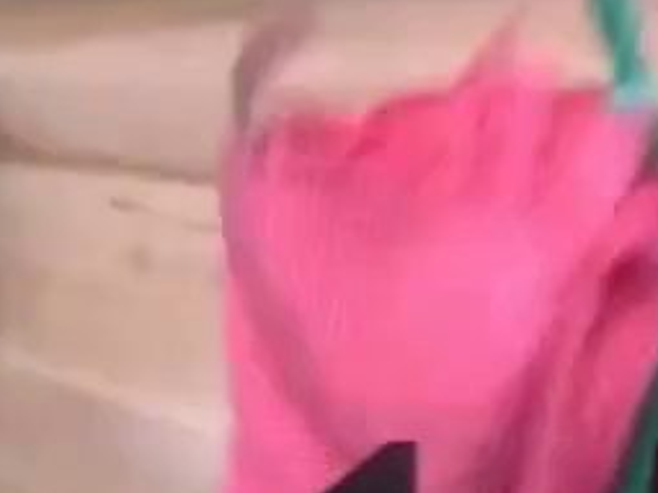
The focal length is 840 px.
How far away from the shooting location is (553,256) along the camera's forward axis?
0.456 feet

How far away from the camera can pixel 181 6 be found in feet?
1.202

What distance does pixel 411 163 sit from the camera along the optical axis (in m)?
0.157

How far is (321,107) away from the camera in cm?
30.5

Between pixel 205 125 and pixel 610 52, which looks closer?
pixel 610 52

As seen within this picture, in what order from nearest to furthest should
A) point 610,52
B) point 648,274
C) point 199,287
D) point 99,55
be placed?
point 648,274 → point 610,52 → point 199,287 → point 99,55

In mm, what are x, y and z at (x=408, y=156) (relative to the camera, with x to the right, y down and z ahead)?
(16, -17, 158)

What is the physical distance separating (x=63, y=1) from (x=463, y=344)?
1.108 ft

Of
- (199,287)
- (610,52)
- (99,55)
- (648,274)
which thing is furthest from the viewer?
(99,55)

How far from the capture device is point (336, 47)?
30.7cm

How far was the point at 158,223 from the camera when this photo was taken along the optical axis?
34.5 centimetres

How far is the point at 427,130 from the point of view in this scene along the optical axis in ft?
0.525

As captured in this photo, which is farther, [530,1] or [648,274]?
[530,1]

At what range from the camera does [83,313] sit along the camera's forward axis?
14.26 inches

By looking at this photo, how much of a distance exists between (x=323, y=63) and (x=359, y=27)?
1.8 cm

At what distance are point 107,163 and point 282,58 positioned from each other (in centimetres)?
9.8

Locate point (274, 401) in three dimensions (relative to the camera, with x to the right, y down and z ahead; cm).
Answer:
(-1.0, 3.0, 16.3)

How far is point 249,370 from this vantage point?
0.553 ft

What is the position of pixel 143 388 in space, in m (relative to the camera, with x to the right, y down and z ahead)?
(-0.069, 0.055, 0.329)

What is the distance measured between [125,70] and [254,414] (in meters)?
0.248

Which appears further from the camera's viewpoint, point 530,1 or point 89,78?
point 89,78

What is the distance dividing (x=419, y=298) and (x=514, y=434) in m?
0.029

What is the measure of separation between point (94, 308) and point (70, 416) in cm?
4.5
